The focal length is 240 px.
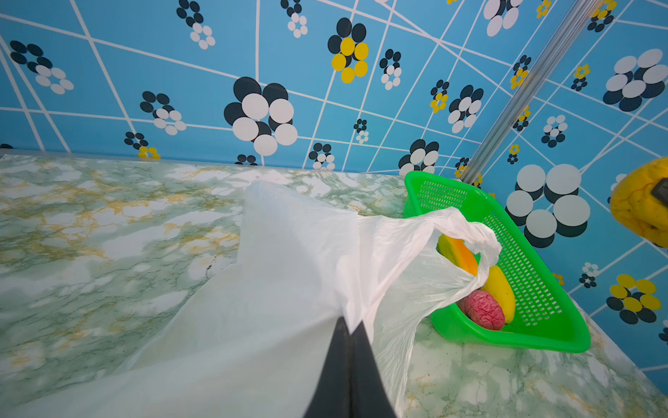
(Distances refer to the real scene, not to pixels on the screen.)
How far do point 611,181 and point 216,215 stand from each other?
0.882 metres

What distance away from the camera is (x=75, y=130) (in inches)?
18.57

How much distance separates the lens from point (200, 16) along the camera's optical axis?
0.403 m

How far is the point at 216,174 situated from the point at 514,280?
673 millimetres

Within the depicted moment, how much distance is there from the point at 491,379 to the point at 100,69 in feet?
2.642

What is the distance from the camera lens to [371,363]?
73 millimetres

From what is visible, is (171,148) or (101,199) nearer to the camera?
(101,199)

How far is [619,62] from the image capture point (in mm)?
494

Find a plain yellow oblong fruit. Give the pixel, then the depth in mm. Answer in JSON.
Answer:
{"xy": [502, 297], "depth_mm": 429}

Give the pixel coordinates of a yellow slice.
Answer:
(458, 255)

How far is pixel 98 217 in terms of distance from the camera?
396mm

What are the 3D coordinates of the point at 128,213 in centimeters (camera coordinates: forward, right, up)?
(41.3, -33.6, -0.5)

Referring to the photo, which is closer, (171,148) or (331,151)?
(171,148)

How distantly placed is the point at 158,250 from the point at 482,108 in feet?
2.798

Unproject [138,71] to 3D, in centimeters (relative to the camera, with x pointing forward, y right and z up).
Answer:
(43.4, -35.0, 23.1)

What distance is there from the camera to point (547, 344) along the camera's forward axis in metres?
0.337

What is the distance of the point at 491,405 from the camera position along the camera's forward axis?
1.148 ft

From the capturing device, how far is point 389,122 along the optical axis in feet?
2.091

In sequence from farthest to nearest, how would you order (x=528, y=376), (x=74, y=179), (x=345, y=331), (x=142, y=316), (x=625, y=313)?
(x=625, y=313), (x=74, y=179), (x=528, y=376), (x=142, y=316), (x=345, y=331)
